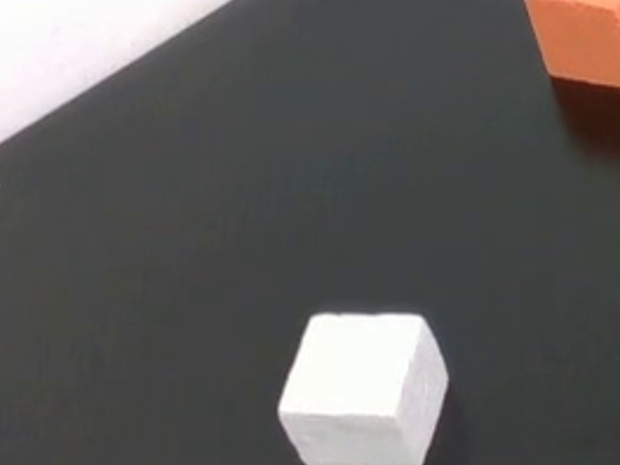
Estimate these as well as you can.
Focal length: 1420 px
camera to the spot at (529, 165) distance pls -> About 475 mm.
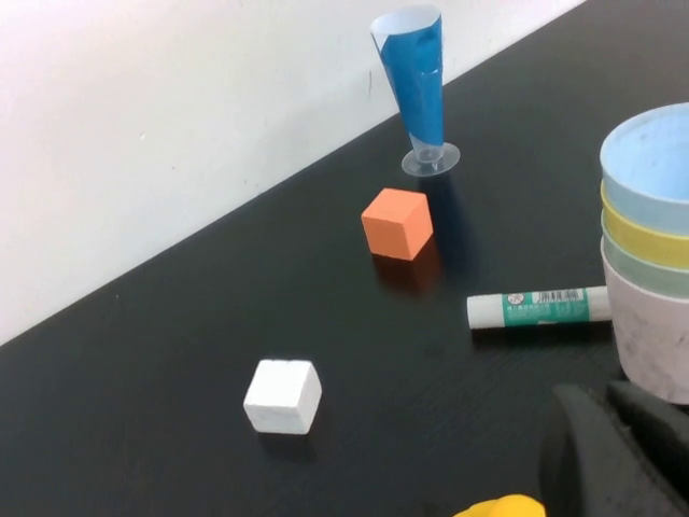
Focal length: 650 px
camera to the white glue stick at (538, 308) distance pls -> About 394 mm.
